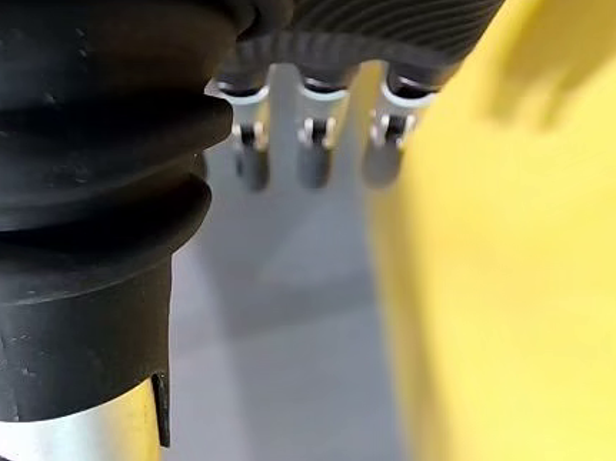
1. How much distance separates the camera from the spot at pixel 70,367, in centimeters? Format: JSON
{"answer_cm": 6.9}
2. What's the depth to the spot at pixel 295,22, in centimeters? Format: JSON
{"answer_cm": 8.8}
3. I want to know how far the spot at pixel 516,94 is from the camera. (in centimeters) Format: JSON
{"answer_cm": 18.2}
4. For my depth test, please say which of the spot at pixel 199,122 and the spot at pixel 388,44 is the farther object. Format: JSON
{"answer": "spot at pixel 388,44"}
5. From where this photo was taken, how far away is the spot at pixel 42,253, in centimeters? Format: JSON
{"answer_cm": 5.6}
6. Please tell me the depth of the spot at pixel 152,426 as seen from the camera. (in centimeters) Format: JSON
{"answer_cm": 9.0}
7. dist the spot at pixel 388,44 to the spot at pixel 152,426, in centimeters? Format: JSON
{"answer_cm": 9.8}
